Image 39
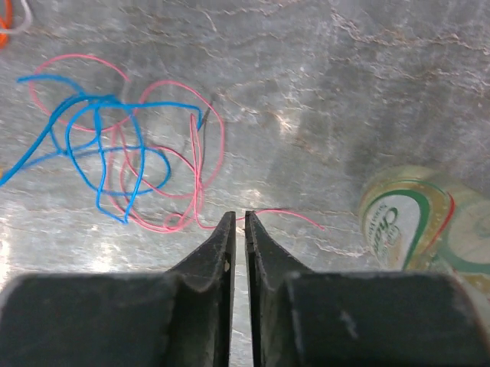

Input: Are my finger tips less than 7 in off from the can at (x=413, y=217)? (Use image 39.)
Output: Yes
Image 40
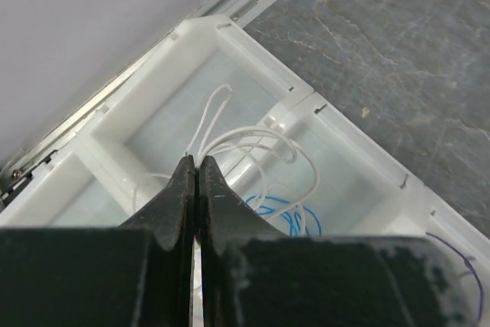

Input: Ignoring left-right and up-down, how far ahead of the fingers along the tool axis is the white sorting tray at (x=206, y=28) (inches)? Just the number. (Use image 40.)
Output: 7.9
